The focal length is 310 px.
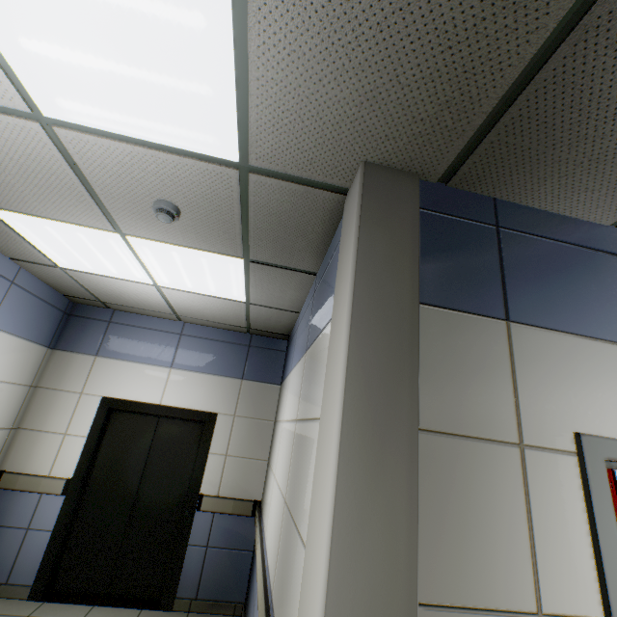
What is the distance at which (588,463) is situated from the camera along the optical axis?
1149 millimetres

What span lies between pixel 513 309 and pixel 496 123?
78cm

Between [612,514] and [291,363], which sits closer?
[612,514]

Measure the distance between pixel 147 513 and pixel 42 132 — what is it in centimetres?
414

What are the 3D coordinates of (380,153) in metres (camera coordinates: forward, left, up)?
(1.45, -0.34, 0.72)

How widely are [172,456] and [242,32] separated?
14.6 ft

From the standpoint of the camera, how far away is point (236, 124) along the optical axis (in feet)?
4.62

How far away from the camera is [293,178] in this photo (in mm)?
1681

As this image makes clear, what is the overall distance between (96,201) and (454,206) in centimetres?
226

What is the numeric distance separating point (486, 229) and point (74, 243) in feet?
10.4

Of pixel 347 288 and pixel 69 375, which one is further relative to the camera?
pixel 69 375

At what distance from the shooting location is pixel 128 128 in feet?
4.94

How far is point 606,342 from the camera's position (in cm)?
140

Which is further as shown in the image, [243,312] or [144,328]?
[144,328]

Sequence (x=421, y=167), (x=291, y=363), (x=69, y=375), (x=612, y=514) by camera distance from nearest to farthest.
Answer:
(x=612, y=514) → (x=421, y=167) → (x=291, y=363) → (x=69, y=375)

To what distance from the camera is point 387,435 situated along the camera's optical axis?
1.07 meters

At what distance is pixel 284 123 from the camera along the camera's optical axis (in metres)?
1.37

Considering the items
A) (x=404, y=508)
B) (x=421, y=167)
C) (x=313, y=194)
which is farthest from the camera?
(x=313, y=194)

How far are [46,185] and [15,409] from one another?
320 cm

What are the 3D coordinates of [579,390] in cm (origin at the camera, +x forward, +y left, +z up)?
(129, -114, -34)

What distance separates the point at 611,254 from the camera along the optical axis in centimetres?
161

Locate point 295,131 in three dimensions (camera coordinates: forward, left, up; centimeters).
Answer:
(140, 6, 80)

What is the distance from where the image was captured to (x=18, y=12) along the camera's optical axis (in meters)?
1.10
